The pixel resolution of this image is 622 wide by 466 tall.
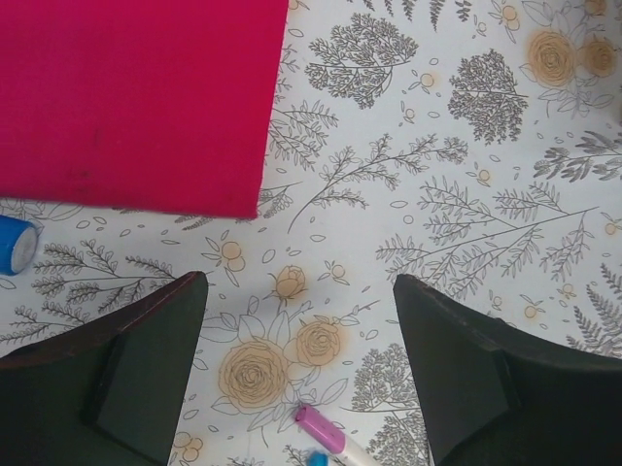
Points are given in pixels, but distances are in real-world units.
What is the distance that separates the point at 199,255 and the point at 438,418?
0.15 meters

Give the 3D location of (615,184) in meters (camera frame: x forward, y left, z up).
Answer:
(0.270, -0.224, 0.037)

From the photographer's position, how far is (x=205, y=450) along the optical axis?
0.21 meters

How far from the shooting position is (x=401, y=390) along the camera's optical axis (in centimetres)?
23.3

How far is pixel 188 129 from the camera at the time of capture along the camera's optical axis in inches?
7.72

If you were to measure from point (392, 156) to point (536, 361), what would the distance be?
18.5 cm

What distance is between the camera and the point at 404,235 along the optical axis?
0.24m

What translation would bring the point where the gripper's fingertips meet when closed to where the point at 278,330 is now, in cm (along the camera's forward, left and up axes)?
(7.0, 1.3, -3.6)

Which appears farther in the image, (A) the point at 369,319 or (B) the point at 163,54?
(A) the point at 369,319

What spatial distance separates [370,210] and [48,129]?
0.18 m

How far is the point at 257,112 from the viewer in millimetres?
202

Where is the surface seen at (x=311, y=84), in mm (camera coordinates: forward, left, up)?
(227, -5, 91)

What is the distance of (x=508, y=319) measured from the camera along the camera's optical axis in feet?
0.82

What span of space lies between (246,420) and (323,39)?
9.01 inches

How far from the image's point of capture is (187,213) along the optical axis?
0.20 meters

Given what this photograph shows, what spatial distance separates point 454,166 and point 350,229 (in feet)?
0.27

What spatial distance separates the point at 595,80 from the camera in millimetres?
269

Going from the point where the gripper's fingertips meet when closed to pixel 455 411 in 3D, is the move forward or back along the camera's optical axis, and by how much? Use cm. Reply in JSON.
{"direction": "back", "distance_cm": 5.6}

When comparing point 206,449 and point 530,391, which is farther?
point 206,449

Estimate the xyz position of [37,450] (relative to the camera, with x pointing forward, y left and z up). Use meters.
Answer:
(0.062, 0.043, -0.035)

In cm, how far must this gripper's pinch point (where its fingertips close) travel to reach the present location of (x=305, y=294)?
7.6

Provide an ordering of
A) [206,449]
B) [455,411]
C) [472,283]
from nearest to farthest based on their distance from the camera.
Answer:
[455,411], [206,449], [472,283]

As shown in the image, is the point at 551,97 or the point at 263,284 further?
the point at 551,97

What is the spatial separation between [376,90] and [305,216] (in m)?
0.09

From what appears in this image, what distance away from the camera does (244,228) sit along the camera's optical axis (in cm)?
21.7

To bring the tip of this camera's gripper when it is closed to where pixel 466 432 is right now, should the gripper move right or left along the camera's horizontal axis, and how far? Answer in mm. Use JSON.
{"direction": "right", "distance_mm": 39}

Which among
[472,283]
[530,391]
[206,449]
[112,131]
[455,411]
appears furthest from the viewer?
[472,283]
